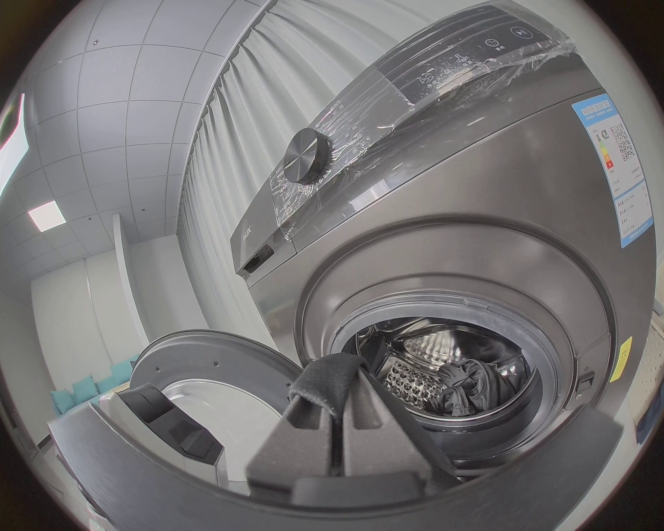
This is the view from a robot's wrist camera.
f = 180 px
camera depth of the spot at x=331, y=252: 19cm
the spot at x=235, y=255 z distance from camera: 35cm
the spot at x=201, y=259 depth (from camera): 221cm
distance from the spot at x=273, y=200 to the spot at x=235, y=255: 18cm
